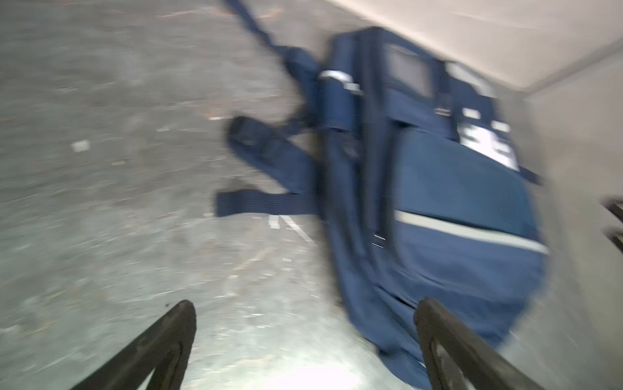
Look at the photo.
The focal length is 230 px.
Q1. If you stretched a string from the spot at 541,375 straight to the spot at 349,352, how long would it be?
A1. The distance is about 16.2 inches.

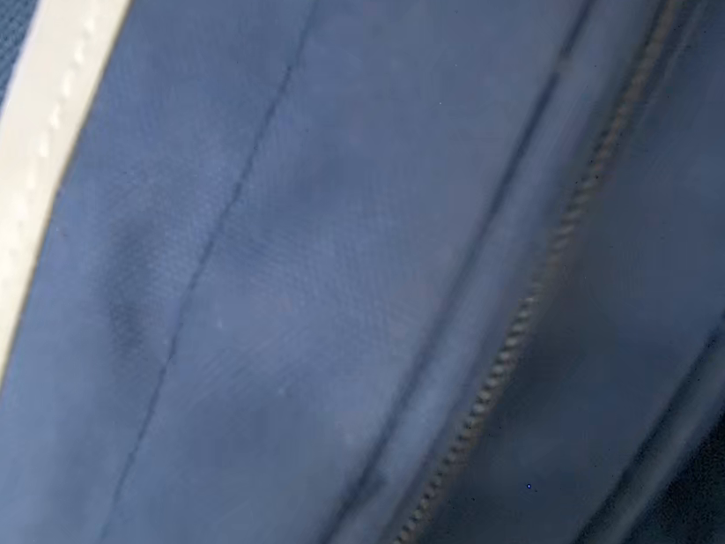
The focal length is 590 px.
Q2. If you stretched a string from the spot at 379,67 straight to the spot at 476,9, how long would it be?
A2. The distance is about 0.5 inches.

